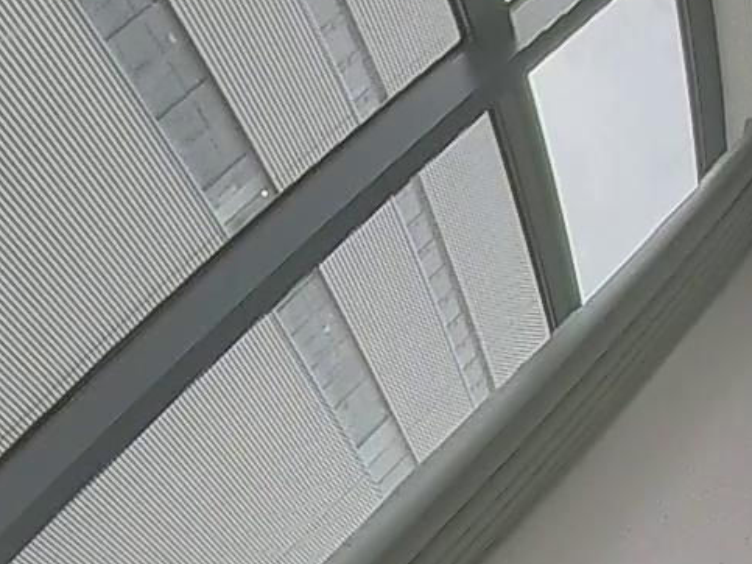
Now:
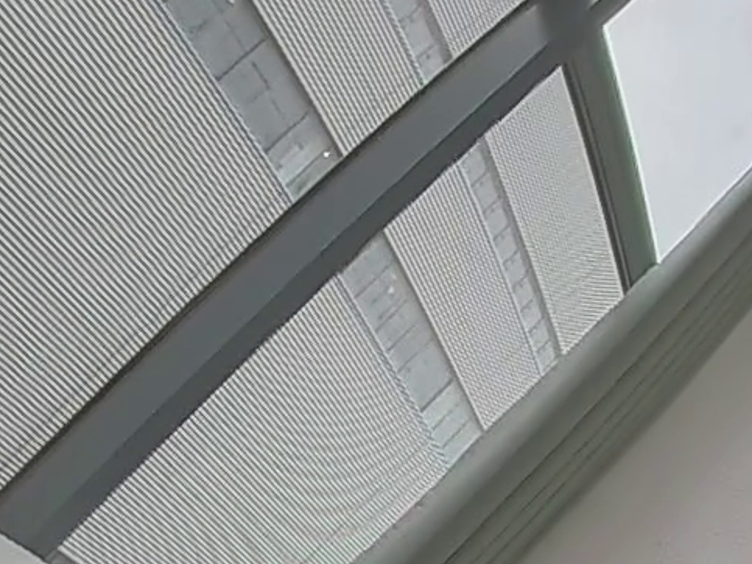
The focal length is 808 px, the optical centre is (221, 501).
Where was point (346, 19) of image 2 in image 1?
[288, 63]
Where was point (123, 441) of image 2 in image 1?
[47, 485]
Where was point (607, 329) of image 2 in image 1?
[536, 367]
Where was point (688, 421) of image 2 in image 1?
[613, 460]
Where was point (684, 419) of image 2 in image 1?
[609, 458]
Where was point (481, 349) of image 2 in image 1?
[416, 387]
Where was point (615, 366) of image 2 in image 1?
[543, 404]
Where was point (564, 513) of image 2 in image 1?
[491, 552]
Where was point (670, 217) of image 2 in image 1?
[595, 258]
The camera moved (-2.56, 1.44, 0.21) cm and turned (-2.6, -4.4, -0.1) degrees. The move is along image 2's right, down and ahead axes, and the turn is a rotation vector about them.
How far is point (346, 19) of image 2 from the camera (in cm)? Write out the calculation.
Match in image 1: (288, 63)
Lens distortion: too large to triangulate
Estimated depth ~ 138.1 cm
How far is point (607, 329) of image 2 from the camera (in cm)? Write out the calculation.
Match in image 1: (536, 367)
Lens distortion: too large to triangulate
Estimated depth ~ 193.6 cm
